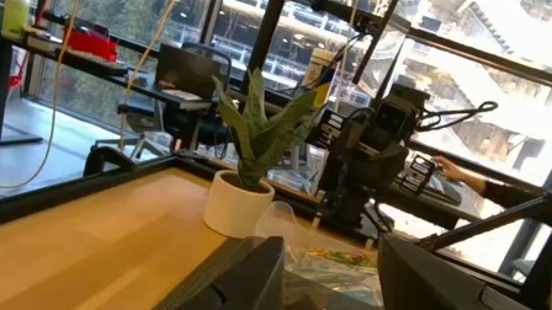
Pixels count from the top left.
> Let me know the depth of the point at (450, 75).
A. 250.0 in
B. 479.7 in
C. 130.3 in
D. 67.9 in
C
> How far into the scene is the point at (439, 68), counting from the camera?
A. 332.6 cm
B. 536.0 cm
A
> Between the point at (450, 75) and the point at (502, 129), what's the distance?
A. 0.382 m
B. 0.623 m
B
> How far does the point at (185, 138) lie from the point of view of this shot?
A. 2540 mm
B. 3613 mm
A
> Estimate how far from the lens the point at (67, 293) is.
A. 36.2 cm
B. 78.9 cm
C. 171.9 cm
A
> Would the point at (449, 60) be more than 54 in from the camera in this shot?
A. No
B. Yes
B
